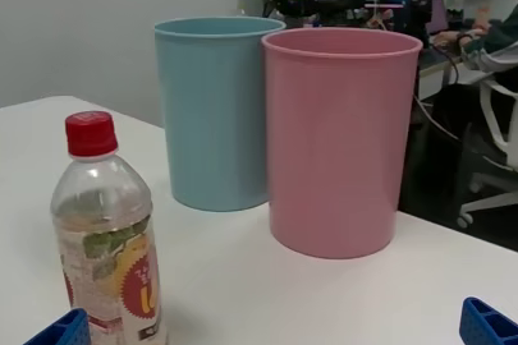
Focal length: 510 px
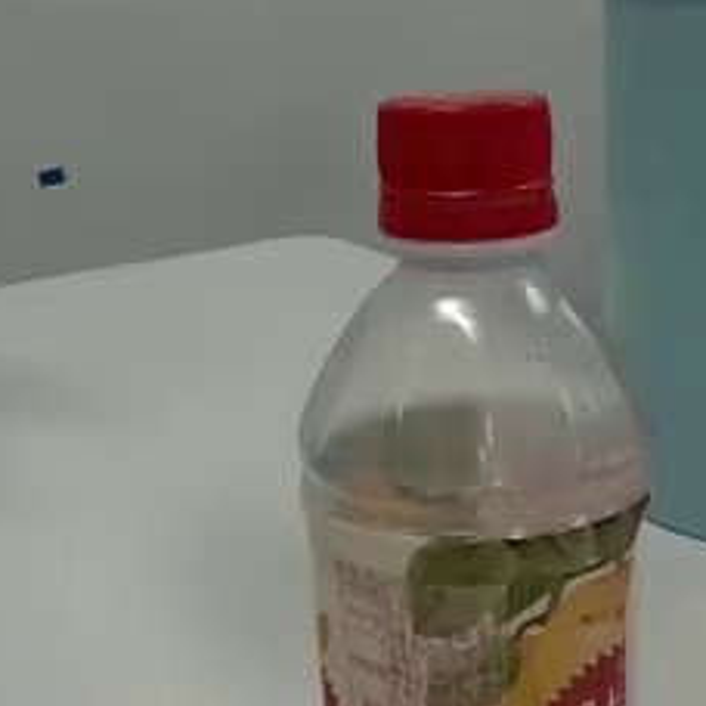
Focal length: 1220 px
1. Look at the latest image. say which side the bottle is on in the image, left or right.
right
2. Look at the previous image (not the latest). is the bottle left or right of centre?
left
